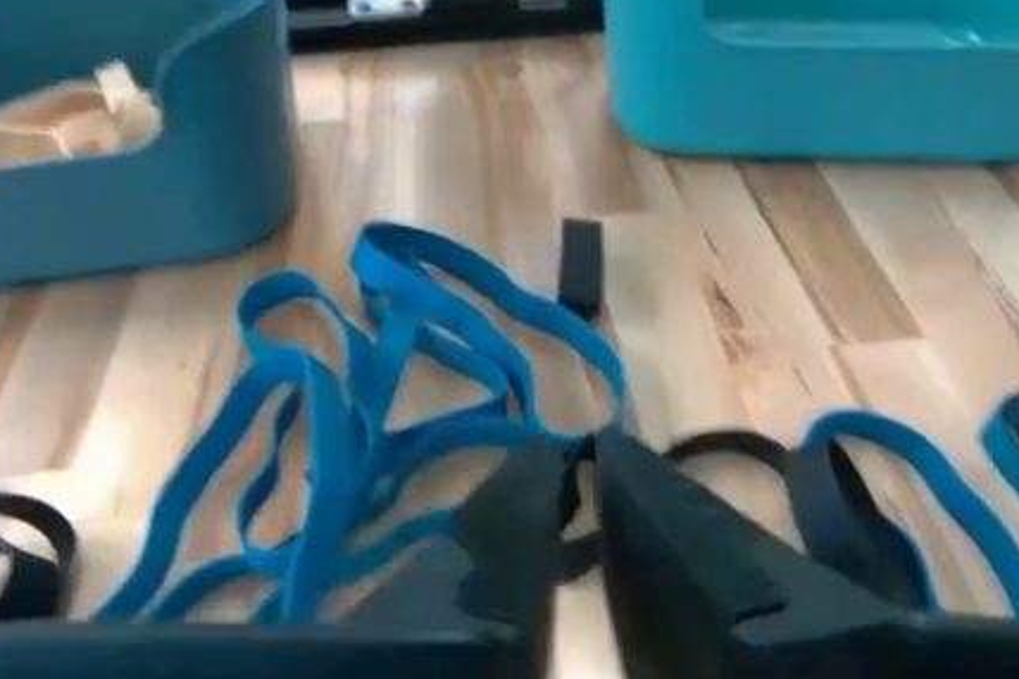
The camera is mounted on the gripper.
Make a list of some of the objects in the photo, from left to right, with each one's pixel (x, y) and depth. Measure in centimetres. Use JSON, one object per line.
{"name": "black strap", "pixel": [582, 268], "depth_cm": 34.7}
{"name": "black strap", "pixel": [841, 527], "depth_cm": 23.5}

